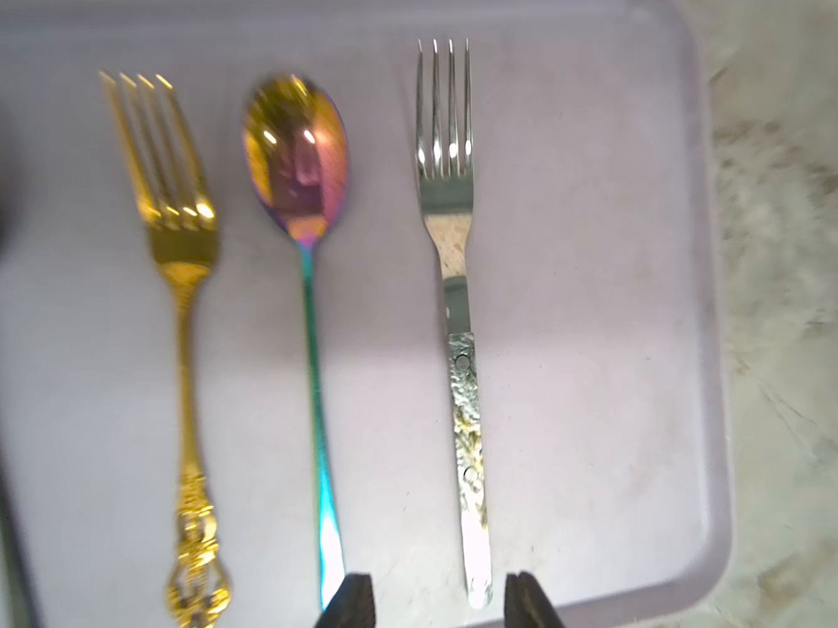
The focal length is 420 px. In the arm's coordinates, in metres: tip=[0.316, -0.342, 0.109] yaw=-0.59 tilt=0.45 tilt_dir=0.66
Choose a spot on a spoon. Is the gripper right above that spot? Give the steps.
Spoon: pixel (295, 137)
Spot straight below the gripper: (414, 466)
Error right in the image ≈ -0.045 m
Error up in the image ≈ 0.121 m
Image right, in the arm's axes = (cos(yaw), sin(yaw)) = (cos(-0.59), sin(-0.59)) = (0.831, -0.556)
Image up, in the arm's axes = (-sin(yaw), cos(yaw)) = (0.556, 0.831)
Move = error right × image right + error up × image up = -0.045 × (0.831, -0.556) + 0.121 × (0.556, 0.831) = (0.030, 0.126) m
Target = tip + move = (0.316, -0.342) + (0.030, 0.126) = (0.346, -0.216) m
Length of the move = √(0.030² + 0.126²) = 0.130 m
Lined up (within 0.02 m)? 0.130 ≥ 0.02, so no
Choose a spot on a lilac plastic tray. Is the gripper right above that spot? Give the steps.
Lilac plastic tray: pixel (592, 255)
Spot straight below the gripper: (414, 466)
Error right in the image ≈ 0.079 m
Error up in the image ≈ 0.087 m
Image right, in the arm's axes = (cos(yaw), sin(yaw)) = (cos(-0.59), sin(-0.59)) = (0.831, -0.556)
Image up, in the arm's axes = (-sin(yaw), cos(yaw)) = (0.556, 0.831)
Move = error right × image right + error up × image up = 0.079 × (0.831, -0.556) + 0.087 × (0.556, 0.831) = (0.114, 0.028) m
Target = tip + move = (0.316, -0.342) + (0.114, 0.028) = (0.430, -0.314) m
Length of the move = √(0.114² + 0.028²) = 0.117 m
Lined up (within 0.02 m)? 0.117 ≥ 0.02, so no
